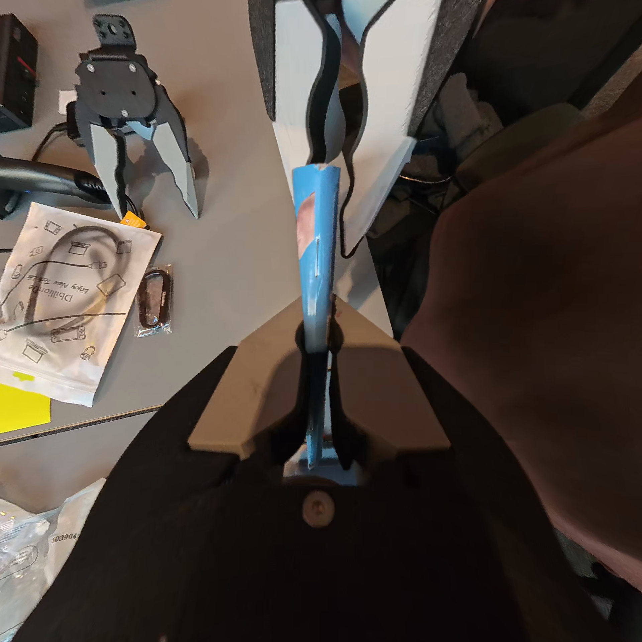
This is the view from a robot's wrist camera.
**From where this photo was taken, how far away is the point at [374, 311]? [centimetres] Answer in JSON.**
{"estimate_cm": 32}

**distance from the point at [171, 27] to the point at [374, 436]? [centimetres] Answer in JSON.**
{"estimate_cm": 68}

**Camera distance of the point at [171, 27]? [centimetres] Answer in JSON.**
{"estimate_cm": 44}

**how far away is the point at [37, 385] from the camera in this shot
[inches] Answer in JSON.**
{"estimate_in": 12}

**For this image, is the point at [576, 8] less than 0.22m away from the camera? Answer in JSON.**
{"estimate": false}

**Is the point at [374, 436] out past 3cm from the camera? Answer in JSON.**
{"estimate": true}

